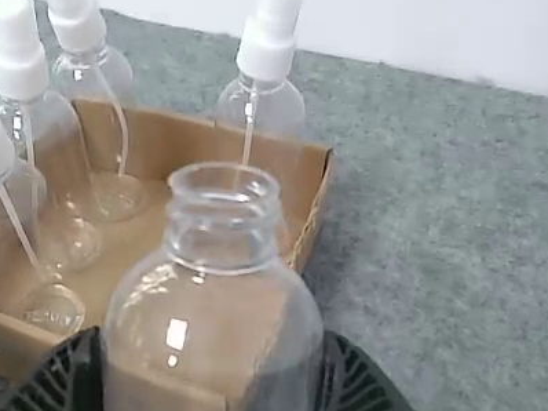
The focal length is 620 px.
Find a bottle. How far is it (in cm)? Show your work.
Pixel: (223, 363)
Edge pixels: (103, 357), (318, 360)
Apparent size = √((318 − 103)² + (360 − 357)²) = 215 px
Actual size ≈ 4.1 cm
Distance from the camera = focal length × actual size ÷ apparent size = 620 × 4.1 ÷ 215 = 11.8 cm
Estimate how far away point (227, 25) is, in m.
0.50
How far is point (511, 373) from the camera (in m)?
0.28
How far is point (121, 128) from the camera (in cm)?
34.6
